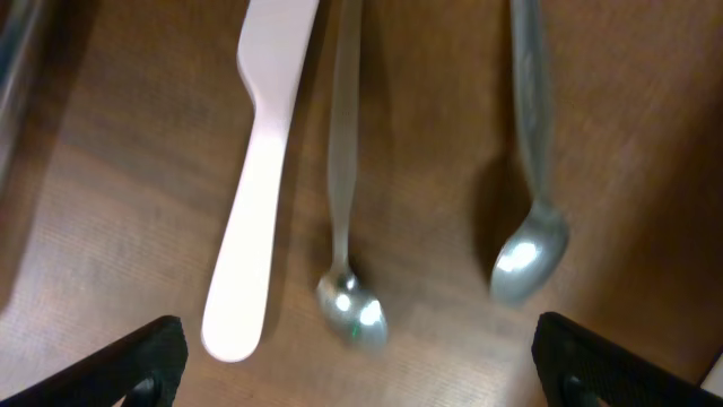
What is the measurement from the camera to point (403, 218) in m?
0.14

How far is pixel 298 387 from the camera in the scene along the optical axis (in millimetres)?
151

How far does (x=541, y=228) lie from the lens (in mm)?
130

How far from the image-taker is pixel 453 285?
0.475 feet

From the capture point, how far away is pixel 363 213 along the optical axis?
5.48 inches

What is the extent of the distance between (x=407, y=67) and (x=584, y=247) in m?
0.10

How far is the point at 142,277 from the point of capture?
141mm

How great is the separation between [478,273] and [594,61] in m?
0.09

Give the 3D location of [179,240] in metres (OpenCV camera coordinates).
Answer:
(-0.070, 0.014, 0.139)

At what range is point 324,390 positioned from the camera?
0.15 m

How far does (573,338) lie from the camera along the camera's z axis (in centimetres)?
7.8

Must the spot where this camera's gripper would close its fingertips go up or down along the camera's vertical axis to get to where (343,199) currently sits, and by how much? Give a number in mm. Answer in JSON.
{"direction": "up", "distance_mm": 35}

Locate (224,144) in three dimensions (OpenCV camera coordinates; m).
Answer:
(-0.051, -0.022, 0.134)

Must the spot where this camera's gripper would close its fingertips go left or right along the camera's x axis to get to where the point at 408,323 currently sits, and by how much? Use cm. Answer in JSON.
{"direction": "right", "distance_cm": 1.9}

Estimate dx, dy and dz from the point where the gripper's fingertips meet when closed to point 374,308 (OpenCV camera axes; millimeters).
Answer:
(5, 6, 46)

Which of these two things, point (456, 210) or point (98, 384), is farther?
point (456, 210)

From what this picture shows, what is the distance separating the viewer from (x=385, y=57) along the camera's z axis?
5.10 inches

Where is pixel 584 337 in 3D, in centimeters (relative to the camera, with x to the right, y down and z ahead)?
(4.7, 2.8, 7.7)

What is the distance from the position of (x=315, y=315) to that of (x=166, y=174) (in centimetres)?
7.8

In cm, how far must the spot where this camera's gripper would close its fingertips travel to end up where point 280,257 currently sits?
5.7

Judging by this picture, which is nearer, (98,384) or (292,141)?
(98,384)

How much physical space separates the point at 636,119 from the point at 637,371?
4.33 inches

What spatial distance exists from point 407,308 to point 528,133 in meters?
0.08

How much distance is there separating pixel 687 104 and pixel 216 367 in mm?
209
